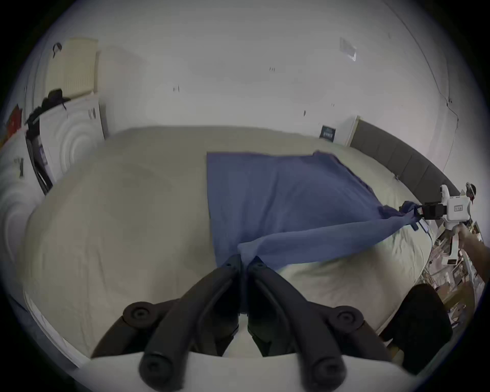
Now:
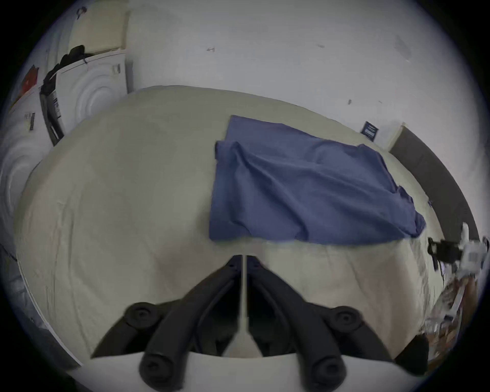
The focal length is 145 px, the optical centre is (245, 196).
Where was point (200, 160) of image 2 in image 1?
[196, 195]
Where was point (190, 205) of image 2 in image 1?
[200, 227]
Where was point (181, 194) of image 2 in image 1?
[191, 221]
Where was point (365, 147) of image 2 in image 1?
[319, 153]
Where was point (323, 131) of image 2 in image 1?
[284, 148]
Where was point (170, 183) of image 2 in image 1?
[180, 215]
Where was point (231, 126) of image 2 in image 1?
[209, 163]
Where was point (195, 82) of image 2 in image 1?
[165, 121]
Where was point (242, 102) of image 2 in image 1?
[212, 137]
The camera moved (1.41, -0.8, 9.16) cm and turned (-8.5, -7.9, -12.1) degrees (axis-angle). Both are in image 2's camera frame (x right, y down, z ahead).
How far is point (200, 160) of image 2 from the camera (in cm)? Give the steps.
Match in image 1: (196, 195)
Lens distortion: small
Corrected for the turn = (196, 195) rotated by (8.5, 7.9, 12.1) degrees = (220, 166)
Parallax in x = 220 - 200 = 20 px
Pixels from centre = 220 - 245 = -25 px
Depth = (focal length × move right - pixels from centre × move ahead) / parallax = (145 × 1.41 - (-25) × 9.16) / 20 = (204.45 - (-229)) / 20 = 433.45 / 20 = 21.7 cm
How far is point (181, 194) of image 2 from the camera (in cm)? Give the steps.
Match in image 1: (191, 221)
Lens distortion: small
Corrected for the turn = (191, 221) rotated by (8.5, 7.9, 12.1) degrees = (211, 190)
Parallax in x = 211 - 181 = 30 px
Pixels from centre = 211 - 245 = -34 px
Depth = (focal length × move right - pixels from centre × move ahead) / parallax = (145 × 1.41 - (-34) × 9.16) / 30 = (204.45 - (-311.44)) / 30 = 515.89 / 30 = 17.2 cm
